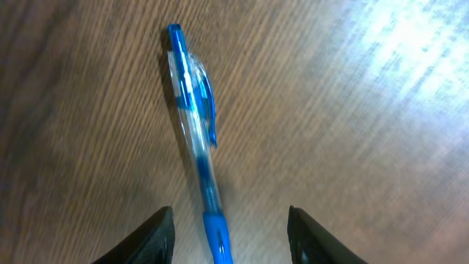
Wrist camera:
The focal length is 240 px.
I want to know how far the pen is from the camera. 10.2 cm
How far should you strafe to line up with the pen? 1.8 cm left
